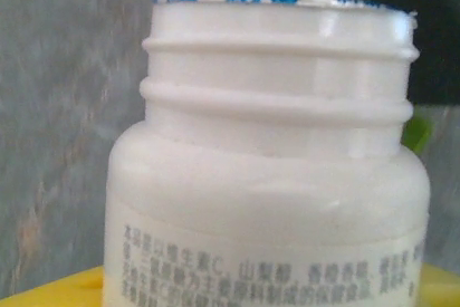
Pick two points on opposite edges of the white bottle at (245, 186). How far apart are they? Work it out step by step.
Physical span ~ 4.4 cm
Edge pixels: (107, 182), (429, 193)
Span in pixels = sqrt((429 - 107)**2 + (193 - 182)**2) = 322 px
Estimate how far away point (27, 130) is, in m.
0.234
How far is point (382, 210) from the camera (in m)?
0.053
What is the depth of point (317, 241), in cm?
5.0
